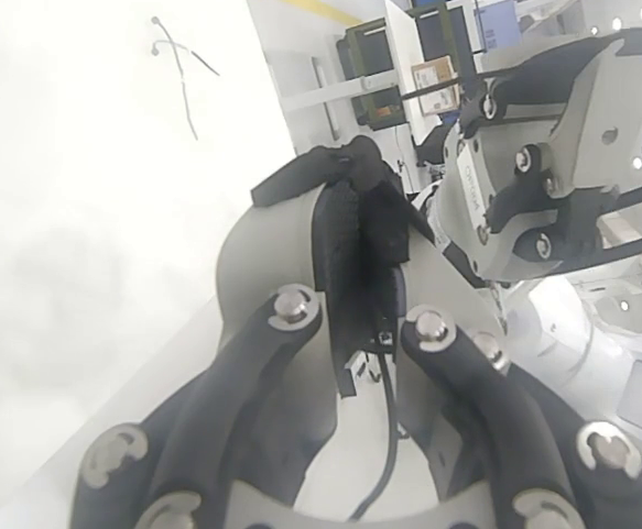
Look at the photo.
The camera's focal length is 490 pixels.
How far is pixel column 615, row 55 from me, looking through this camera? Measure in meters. 0.118 meters
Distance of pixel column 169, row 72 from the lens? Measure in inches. 15.2 inches
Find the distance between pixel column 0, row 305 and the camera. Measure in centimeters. 24.8 centimeters
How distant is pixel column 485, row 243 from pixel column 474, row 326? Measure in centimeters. 10.8 centimeters
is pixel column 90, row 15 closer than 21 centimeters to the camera nope
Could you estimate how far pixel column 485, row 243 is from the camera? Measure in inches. 7.7 inches
